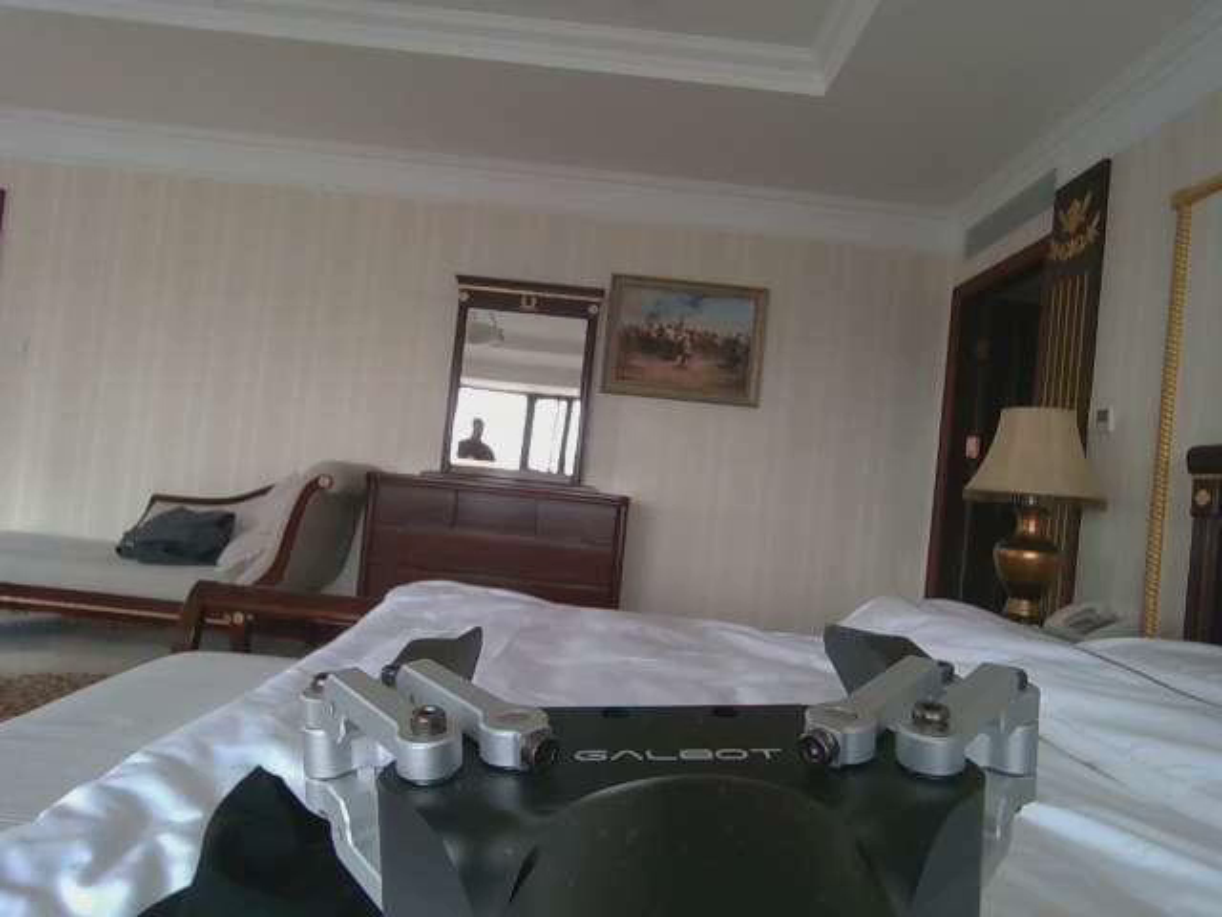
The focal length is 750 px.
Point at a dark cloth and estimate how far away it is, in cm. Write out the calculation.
Pixel: (180, 535)
Edge pixels: (123, 535), (231, 535)
Size in the image = 231 - 123 = 108 px
Real size ≈ 43.9 cm
Distance from the camera = focal length * real size / size in the image = 750 * 43.9 / 108 = 304.9 cm
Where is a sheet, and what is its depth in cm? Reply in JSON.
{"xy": [1114, 839], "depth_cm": 74.1}
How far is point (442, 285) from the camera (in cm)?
377.8
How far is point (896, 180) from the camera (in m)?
3.545
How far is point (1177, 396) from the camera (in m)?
2.227
